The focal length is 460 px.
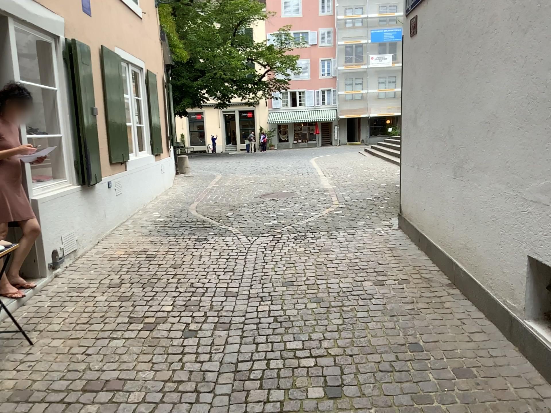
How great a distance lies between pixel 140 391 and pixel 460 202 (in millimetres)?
2491

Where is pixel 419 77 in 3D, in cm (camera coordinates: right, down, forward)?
(142, -123, 436)

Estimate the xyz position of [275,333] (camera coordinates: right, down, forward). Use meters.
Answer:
(0.03, 0.85, 3.06)

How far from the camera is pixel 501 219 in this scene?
8.98 feet

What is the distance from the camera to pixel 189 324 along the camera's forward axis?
10.7 feet

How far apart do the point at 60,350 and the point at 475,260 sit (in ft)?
9.14

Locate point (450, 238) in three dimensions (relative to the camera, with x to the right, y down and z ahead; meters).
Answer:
(1.41, 0.25, 3.60)

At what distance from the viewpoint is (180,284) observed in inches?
160

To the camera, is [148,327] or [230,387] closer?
[230,387]

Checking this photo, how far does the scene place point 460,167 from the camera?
332cm

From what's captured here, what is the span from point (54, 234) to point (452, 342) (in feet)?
11.8

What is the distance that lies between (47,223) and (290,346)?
277cm

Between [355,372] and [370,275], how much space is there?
60.4 inches

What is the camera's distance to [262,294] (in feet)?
12.3

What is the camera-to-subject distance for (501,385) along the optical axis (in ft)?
7.68

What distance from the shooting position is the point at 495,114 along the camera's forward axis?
278cm

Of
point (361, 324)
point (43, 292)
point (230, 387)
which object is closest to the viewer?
point (230, 387)

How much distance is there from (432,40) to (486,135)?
141 centimetres

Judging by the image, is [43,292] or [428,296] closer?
[428,296]

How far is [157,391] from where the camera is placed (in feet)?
8.13

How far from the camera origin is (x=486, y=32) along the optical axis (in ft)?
9.43

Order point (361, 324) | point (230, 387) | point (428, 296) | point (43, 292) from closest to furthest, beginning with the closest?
point (230, 387) < point (361, 324) < point (428, 296) < point (43, 292)
